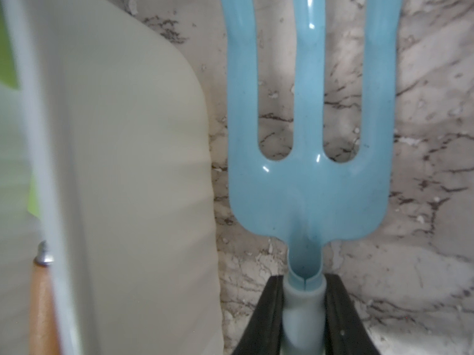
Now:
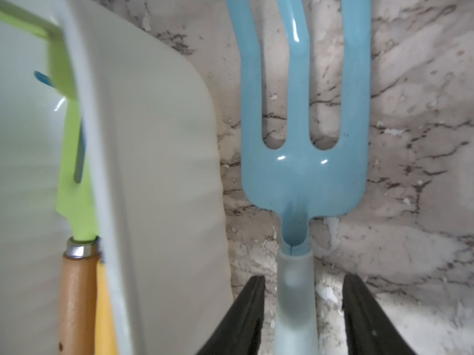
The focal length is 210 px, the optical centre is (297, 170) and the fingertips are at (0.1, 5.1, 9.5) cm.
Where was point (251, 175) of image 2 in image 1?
[244, 191]
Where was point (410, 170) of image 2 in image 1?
[425, 185]
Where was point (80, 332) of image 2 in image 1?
[51, 345]
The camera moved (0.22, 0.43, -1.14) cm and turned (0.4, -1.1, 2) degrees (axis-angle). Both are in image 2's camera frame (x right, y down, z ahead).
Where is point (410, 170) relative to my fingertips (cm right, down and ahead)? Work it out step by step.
In image 1: (425, 185)
Lens distortion: small
With the camera's turn undone = (425, 185) rotated by (-0.4, 1.1, -2) degrees = (431, 182)
Disparity in x = 431 − 410 = 21 px
Pixels from centre = 431 − 297 = 134 px
Depth = (focal length × move right − pixels from centre × move ahead) ÷ disparity = (210 × 0.22 − 134 × (-1.14)) ÷ 21 = (46.2 − (-152.76)) ÷ 21 = 198.96 ÷ 21 = 9.5 cm
Right of the camera = (x − centre x) × depth ÷ focal length = (410 − 297) × 9.5 ÷ 210 = 5.1 cm
Down from the camera = (y − centre y) × depth ÷ focal length = (170 − 170) × 9.5 ÷ 210 = 0.0 cm
Offset = (right, down, depth) − fingertips = (5.1, 0.0, 9.5) − (0.1, 5.1, 9.5) = (5.0, -5.1, 0.0) cm
Between the fingers? no
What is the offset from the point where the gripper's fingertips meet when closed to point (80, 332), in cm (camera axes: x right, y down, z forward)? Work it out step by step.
In image 1: (51, 345)
Lens distortion: small
With the camera's turn undone = (51, 345) rotated by (-0.4, 1.1, -2) degrees = (65, 352)
Disparity in y = 352 − 332 = 20 px
Pixels from centre = 352 − 170 = 182 px
Depth = (focal length × move down − pixels from centre × move ahead) ÷ disparity = (210 × 0.43 − 182 × (-1.14)) ÷ 20 = (90.3 − (-207.48)) ÷ 20 = 297.78 ÷ 20 = 14.9 cm
Right of the camera ≈ -15.5 cm
Down from the camera ≈ 10.8 cm
Offset = (right, down, depth) − fingertips = (-15.5, 10.8, 14.9) − (0.1, 5.1, 9.5) = (-15.6, 5.7, 5.4) cm
Between the fingers? no
